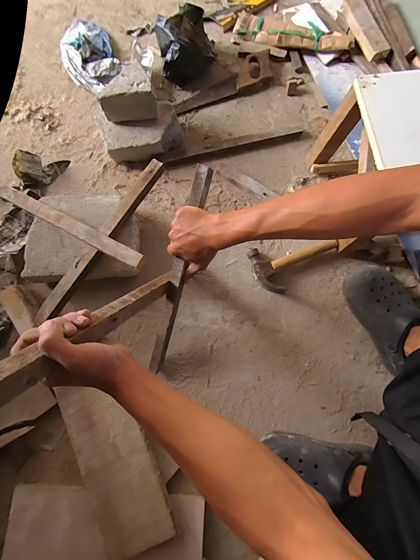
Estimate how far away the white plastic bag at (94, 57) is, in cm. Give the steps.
Edge pixels: (68, 27), (116, 75)
Actual size ≈ 20.7 cm
Size in pixels = sqrt((116 - 68)^2 + (75 - 27)^2) = 68 px
Focal length ≈ 240 px
Distance = focal length * actual size / size in pixels = 240 * 20.7 / 68 = 73.1 cm
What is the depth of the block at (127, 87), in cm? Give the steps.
Edge pixels: (135, 59), (134, 121)
Actual size ≈ 15.5 cm
Size in pixels = sqrt((135 - 134)^2 + (121 - 59)^2) = 62 px
Distance = focal length * actual size / size in pixels = 240 * 15.5 / 62 = 60.0 cm
